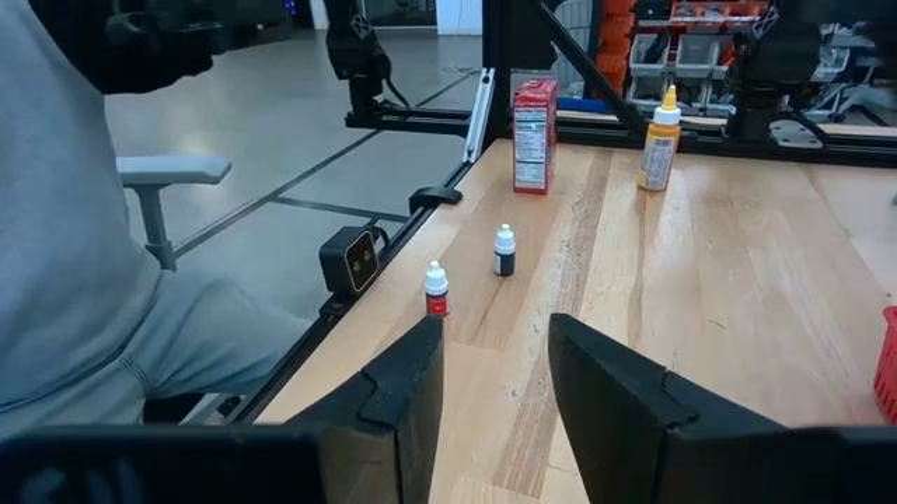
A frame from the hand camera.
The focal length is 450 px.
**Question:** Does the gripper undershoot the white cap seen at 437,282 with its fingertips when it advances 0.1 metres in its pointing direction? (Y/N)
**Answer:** Y

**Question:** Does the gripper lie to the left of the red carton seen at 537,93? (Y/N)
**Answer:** Y

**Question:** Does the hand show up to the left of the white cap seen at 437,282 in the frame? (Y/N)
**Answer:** N

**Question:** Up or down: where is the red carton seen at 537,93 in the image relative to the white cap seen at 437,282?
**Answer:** Up

